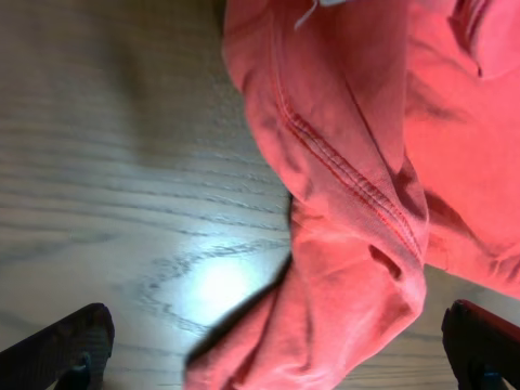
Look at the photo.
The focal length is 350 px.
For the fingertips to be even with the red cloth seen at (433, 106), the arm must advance 4.7 inches.
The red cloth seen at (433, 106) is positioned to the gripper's right.
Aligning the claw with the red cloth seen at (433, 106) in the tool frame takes 3.3 inches to the right and 1.3 inches up.
